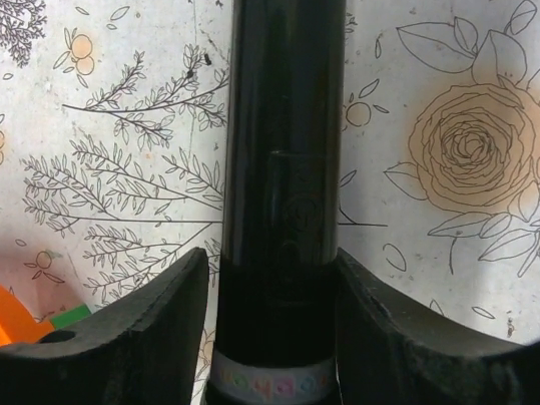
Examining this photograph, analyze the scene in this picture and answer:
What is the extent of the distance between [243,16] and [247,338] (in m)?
0.09

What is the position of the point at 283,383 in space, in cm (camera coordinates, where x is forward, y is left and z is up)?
(11.5, -0.3, -4.8)

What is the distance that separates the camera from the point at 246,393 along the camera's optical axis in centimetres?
11.6

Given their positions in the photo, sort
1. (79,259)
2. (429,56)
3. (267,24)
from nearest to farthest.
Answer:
(267,24)
(429,56)
(79,259)

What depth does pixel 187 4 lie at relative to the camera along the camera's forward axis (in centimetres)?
16.0

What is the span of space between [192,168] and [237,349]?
7.4 cm

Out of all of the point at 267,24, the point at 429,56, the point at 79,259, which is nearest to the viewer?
the point at 267,24

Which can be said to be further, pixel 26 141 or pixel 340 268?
pixel 26 141

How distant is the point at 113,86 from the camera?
0.17 meters

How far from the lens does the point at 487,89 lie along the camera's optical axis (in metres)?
0.13

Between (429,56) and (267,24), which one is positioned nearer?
(267,24)

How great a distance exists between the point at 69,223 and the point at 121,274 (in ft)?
0.11

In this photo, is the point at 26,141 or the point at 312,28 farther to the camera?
the point at 26,141

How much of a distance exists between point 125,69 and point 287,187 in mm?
95

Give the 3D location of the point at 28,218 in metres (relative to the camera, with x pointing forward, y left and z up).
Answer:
(0.192, 0.108, -0.007)

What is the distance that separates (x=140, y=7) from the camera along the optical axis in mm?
166

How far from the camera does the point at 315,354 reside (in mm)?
119

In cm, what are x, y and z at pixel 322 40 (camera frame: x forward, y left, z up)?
(11.9, -1.4, 4.4)

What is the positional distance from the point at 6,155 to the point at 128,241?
72mm

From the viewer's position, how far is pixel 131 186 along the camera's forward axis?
0.572 feet

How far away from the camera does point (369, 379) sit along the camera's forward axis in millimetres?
85

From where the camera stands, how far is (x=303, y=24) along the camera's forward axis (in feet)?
0.38
